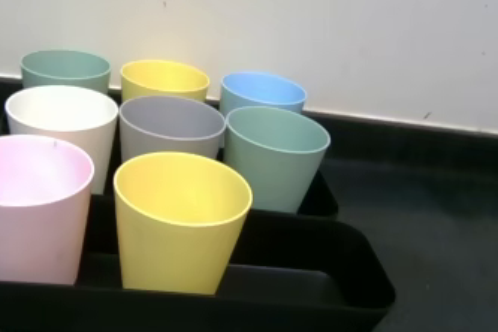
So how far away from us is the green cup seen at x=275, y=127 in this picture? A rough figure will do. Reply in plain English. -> 16 inches from the camera.
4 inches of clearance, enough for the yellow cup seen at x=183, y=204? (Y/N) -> Y.
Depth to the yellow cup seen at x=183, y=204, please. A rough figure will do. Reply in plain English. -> About 12 inches.
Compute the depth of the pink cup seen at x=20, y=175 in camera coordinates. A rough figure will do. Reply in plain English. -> About 11 inches.
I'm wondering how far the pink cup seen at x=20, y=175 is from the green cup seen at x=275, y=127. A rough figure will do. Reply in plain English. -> Somewhere around 8 inches.
